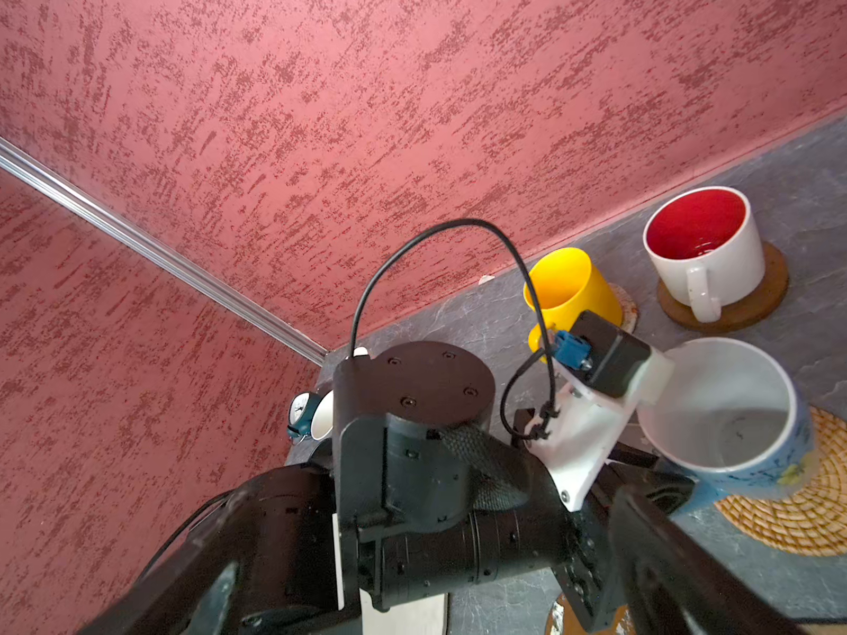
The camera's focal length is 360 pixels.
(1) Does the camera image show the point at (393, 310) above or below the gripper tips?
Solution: above
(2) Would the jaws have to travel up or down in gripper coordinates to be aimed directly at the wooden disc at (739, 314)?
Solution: down
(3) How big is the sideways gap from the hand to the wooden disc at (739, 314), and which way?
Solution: 11.8 inches to the right
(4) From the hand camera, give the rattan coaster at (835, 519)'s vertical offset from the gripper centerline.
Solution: 5.6 inches down
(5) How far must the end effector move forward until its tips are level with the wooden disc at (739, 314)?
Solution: 9.4 inches
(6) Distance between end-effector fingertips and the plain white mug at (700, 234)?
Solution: 16.4 inches
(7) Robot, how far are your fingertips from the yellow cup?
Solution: 15.1 inches
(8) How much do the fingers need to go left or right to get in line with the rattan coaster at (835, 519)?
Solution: 10.9 inches to the right
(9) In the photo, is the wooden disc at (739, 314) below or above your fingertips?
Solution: above
